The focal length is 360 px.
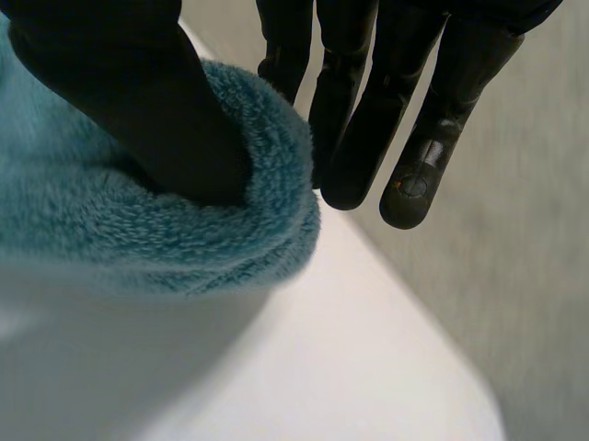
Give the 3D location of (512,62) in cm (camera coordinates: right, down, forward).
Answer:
(32.3, -22.8, 52.5)

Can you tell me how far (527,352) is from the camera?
578mm

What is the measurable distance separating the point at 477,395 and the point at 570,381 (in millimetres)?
147

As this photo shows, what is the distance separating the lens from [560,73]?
1.659 ft

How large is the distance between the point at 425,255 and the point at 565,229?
203mm

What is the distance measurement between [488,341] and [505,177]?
27.1 centimetres

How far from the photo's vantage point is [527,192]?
0.543 m

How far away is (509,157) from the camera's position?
54.6cm

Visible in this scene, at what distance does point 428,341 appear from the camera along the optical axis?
0.572m

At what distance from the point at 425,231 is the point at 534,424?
361 millimetres

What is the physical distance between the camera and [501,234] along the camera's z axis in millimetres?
567

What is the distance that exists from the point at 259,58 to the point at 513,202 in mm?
503

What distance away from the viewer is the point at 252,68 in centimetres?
68.4

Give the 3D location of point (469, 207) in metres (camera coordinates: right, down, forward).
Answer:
(0.286, -0.017, 0.578)

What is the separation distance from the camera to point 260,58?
675 mm

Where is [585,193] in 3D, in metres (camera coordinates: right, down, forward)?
(0.423, -0.035, 0.516)

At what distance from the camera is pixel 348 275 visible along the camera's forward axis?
538 millimetres

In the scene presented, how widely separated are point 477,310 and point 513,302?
0.178ft
